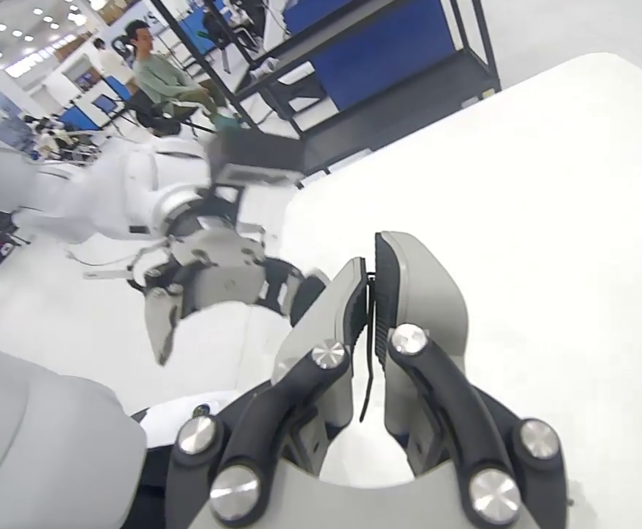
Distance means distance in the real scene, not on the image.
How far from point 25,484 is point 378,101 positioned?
57.27 inches

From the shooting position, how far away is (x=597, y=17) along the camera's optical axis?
5.261ft

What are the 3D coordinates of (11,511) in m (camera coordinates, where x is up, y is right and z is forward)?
(-0.251, -0.315, 0.365)

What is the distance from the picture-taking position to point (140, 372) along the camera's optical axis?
184.9 cm

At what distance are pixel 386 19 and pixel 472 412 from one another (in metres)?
1.660

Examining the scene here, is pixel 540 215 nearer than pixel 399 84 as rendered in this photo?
Yes

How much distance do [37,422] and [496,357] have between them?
490 mm

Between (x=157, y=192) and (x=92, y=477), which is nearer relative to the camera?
(x=157, y=192)

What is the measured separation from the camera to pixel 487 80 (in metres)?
1.027

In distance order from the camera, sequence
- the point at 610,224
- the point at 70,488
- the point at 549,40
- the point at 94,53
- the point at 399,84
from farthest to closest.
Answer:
the point at 94,53, the point at 549,40, the point at 399,84, the point at 70,488, the point at 610,224

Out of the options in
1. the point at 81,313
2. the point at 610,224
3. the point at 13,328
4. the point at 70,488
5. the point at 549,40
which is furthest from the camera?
the point at 13,328

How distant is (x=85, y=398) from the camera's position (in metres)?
0.474

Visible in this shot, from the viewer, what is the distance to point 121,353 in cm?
203.9

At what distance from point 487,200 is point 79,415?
0.569 meters

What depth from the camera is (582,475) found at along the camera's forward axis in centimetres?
21.8

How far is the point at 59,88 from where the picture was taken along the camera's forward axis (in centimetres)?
465.5

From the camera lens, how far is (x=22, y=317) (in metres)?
3.065

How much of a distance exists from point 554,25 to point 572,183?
2.138 metres

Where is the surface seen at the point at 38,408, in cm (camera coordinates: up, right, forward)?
(-16.0, -31.2, 41.2)

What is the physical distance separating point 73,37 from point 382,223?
6.559 meters

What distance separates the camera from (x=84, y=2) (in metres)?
4.954

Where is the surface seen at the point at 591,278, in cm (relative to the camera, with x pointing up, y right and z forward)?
(-1.3, 24.9, 28.8)

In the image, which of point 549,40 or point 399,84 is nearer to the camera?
point 399,84
